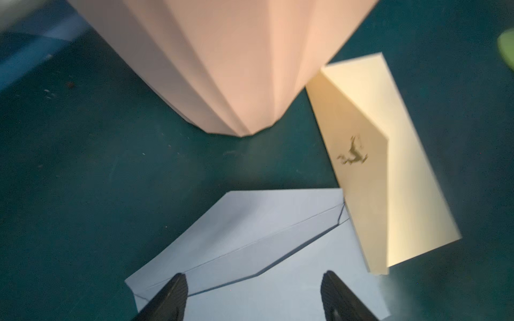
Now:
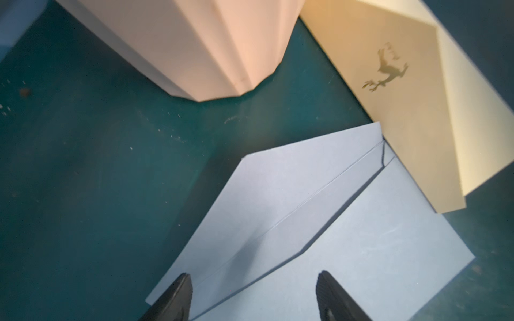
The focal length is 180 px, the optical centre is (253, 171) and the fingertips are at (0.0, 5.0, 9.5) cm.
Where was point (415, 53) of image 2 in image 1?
[373, 150]
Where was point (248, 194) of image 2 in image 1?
[225, 219]
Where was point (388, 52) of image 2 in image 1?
[357, 141]
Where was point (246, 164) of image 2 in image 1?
[229, 197]
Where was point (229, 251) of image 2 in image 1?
[200, 258]
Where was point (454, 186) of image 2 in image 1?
[383, 257]
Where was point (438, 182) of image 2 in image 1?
[375, 248]
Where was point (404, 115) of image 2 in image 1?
[361, 190]
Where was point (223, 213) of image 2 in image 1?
[203, 229]
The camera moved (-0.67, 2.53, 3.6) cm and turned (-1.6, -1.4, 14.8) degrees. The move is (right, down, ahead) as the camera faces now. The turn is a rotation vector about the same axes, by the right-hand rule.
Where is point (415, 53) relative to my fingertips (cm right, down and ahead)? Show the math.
Same point in image 1: (373, 150)
Lens distortion: small, but non-square pixels can throw off triangulation
Depth: about 12.1 cm
Right of the camera: about 10.9 cm
Down from the camera: about -7.5 cm
From the fingertips = (right, down, depth) - fingertips = (10.9, -7.5, 12.1) - (0.0, 5.0, 9.5) = (10.9, -12.5, 2.6) cm
Would closing now pinch that exact spot? no
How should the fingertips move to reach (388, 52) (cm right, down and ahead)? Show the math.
Same point in image 1: (357, 141)
Lens distortion: small, but non-square pixels can throw off triangulation
Depth: about 13.4 cm
Right of the camera: about 10.0 cm
Down from the camera: about -8.3 cm
From the fingertips = (right, down, depth) - fingertips = (10.0, -8.3, 13.4) - (0.0, 5.0, 9.5) = (10.0, -13.3, 3.9) cm
Would closing now pinch that exact spot? no
